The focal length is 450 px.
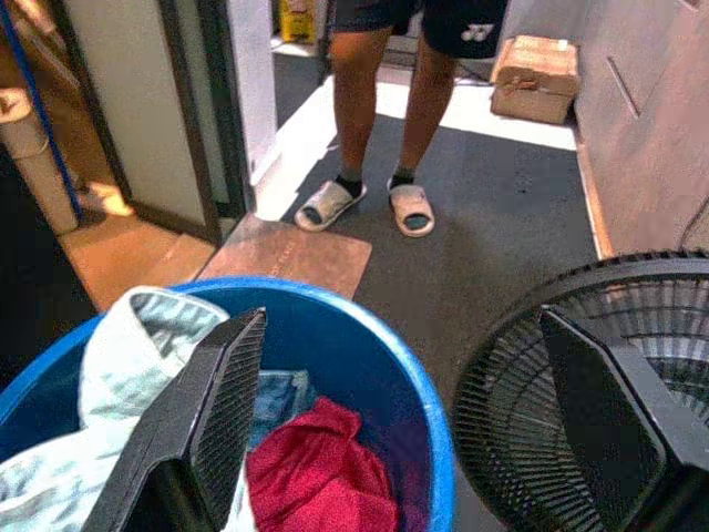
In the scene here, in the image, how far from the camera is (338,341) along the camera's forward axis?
0.383 metres

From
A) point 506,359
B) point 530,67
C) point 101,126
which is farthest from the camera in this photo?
point 530,67

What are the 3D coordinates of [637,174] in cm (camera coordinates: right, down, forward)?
(65.7, -20.2, 103.8)

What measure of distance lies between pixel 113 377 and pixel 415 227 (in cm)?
94.8

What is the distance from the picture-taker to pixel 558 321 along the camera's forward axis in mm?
102

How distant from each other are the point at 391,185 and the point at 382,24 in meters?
0.458

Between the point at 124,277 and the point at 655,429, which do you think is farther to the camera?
the point at 124,277

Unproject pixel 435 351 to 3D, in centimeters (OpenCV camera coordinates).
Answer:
(16.7, 18.5, 92.1)

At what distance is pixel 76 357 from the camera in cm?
32.8

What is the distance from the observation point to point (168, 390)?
0.079m

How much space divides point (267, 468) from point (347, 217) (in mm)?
874

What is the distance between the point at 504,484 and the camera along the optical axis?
0.420 meters

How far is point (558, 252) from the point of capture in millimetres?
1150

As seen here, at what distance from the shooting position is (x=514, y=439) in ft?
1.316

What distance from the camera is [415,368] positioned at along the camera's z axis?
1.075ft

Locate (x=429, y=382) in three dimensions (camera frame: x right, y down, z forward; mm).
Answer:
(53, 86, 319)

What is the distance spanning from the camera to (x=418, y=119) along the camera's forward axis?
1.117m

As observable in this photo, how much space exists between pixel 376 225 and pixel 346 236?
96 mm

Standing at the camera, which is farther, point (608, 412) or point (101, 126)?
point (101, 126)

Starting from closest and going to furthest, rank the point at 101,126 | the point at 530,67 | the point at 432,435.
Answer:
1. the point at 432,435
2. the point at 101,126
3. the point at 530,67

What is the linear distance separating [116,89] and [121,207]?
1.103ft

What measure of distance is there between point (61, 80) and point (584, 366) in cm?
121.0

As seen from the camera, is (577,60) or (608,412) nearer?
(608,412)
